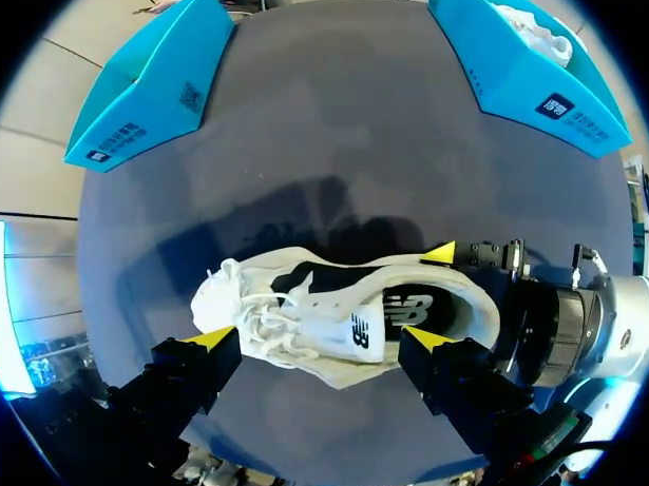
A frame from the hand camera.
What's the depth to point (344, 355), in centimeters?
14.3 cm
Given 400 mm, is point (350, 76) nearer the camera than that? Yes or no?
Yes
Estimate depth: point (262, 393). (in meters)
0.250 m
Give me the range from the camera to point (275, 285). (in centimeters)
18.2 cm
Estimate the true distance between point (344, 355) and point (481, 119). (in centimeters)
32.0 cm
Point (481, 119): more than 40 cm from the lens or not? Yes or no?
No
